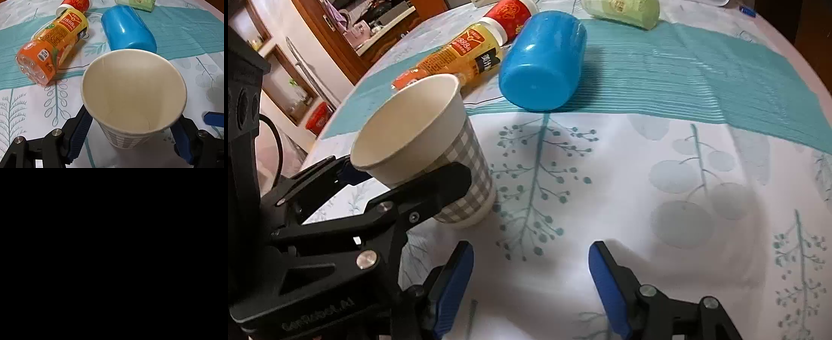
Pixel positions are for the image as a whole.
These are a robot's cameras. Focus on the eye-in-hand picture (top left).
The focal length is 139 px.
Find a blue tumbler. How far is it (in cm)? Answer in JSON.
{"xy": [127, 29], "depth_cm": 19.1}
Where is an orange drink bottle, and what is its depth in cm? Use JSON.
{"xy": [54, 45], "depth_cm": 16.1}
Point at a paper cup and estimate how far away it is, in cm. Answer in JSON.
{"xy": [133, 93], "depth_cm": 13.4}
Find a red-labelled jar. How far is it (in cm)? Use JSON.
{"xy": [78, 0], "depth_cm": 25.9}
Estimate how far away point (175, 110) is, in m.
0.087
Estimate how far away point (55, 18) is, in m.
0.301
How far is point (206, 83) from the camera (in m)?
0.210
